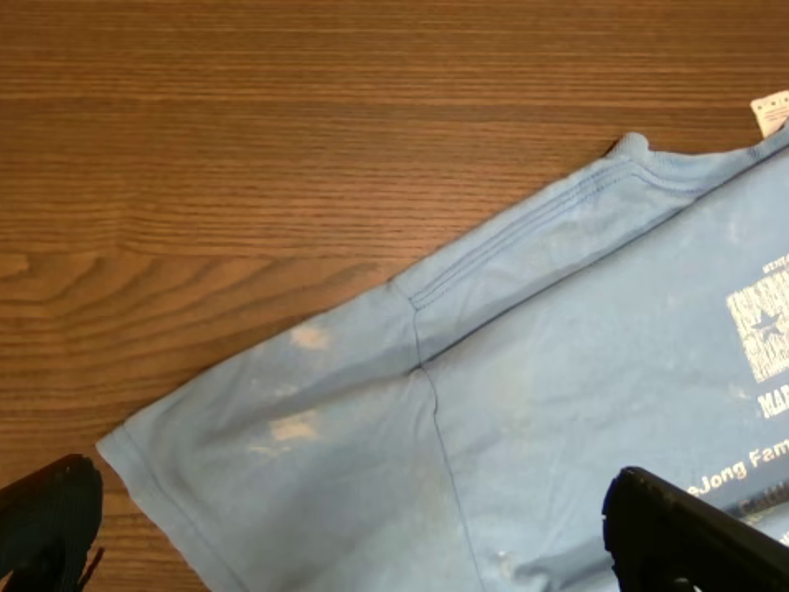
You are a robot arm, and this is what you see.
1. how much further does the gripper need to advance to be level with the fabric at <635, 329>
Something like 0.186 meters.
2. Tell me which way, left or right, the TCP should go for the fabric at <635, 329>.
Right!
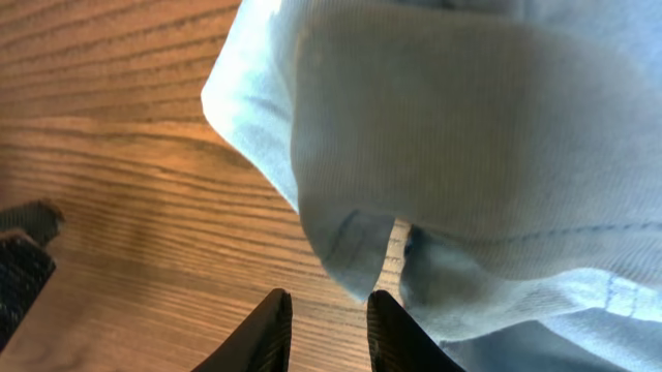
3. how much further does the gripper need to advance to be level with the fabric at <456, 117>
Something like 0.020 meters.
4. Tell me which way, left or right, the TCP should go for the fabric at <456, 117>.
Right!
